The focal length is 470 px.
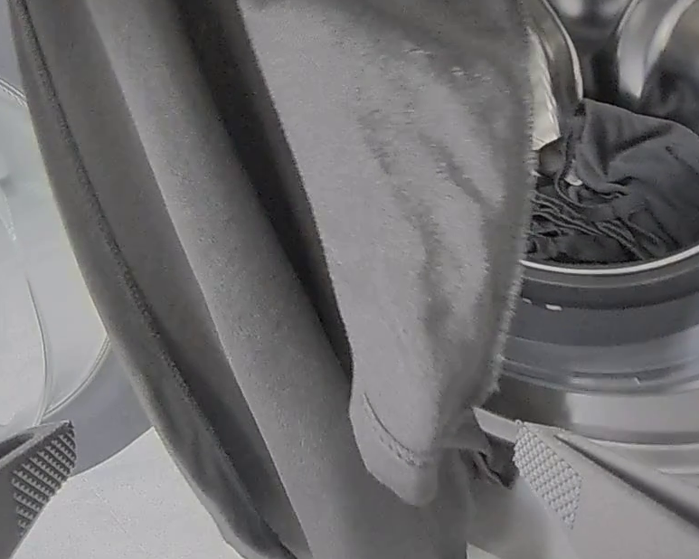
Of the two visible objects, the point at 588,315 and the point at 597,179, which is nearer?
the point at 588,315

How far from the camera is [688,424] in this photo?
22.2 cm

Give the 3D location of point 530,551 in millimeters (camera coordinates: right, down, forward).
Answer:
(173, 260, 416)

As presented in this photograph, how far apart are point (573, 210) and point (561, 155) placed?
71 mm

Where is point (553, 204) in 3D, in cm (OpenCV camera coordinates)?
(17.5, -5.9, 38.4)

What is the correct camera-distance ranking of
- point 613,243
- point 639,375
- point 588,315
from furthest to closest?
point 613,243, point 588,315, point 639,375

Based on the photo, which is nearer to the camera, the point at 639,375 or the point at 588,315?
the point at 639,375

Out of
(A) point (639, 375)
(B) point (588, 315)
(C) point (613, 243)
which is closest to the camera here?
(A) point (639, 375)

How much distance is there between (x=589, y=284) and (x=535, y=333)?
5.5 cm

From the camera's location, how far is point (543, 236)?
36.3 cm

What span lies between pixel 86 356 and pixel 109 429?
2.85 inches

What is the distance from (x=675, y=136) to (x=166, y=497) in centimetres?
72.9

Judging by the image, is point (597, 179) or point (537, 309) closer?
point (537, 309)

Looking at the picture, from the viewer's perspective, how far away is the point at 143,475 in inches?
26.10

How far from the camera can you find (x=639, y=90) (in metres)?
0.38

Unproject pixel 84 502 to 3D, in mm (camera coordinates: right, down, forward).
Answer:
(-390, 359, 632)

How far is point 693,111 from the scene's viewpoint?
0.38m

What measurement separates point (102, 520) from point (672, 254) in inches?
29.09

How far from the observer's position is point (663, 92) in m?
0.37

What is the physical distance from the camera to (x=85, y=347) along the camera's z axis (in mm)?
322

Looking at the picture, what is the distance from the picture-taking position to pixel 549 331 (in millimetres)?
274

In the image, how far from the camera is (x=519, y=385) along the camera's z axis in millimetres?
286

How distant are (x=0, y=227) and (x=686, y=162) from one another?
0.50 metres
